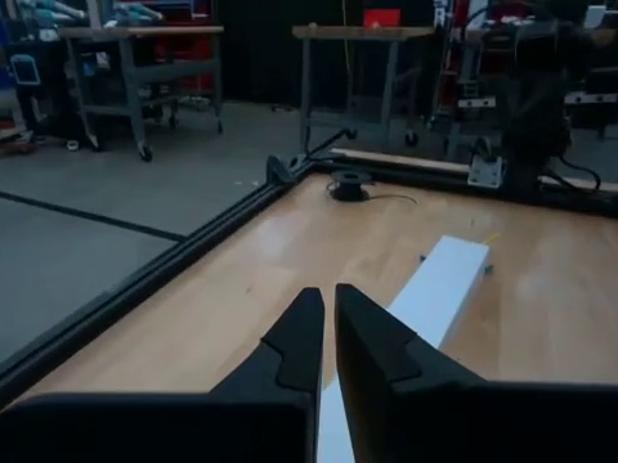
What depth does the camera see the spot at column 18, row 158 at, in m?
Somewhere near 2.71 metres.
Judge whether the spot at column 115, row 58 lies more than 1 metre away from the camera. Return a boolean.
True
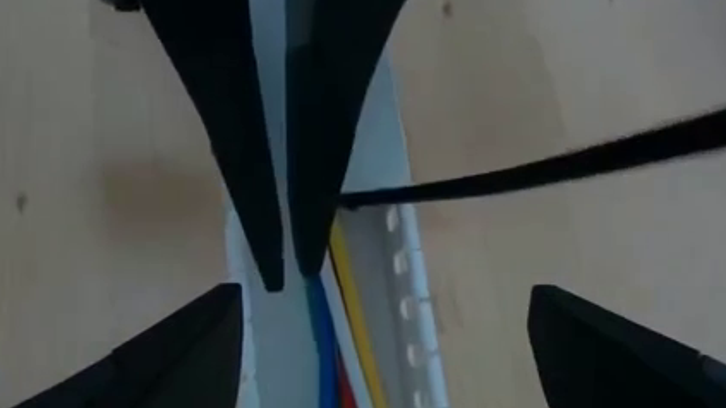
What depth does the camera see the spot at column 599, row 12 at, in m?
Somewhere near 0.23 metres.
Judge whether the spot at column 6, row 321 lies more than 0.4 metres away from the camera. Return a boolean.
False
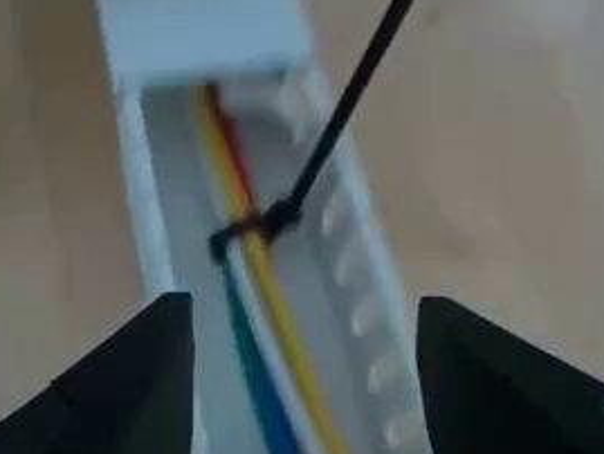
What depth does the camera see the spot at column 102, row 414 at, in m?
Somewhere near 0.07 metres.
Judge whether the spot at column 596, row 331 lies more than 0.11 metres away from the camera. Return a boolean.
True
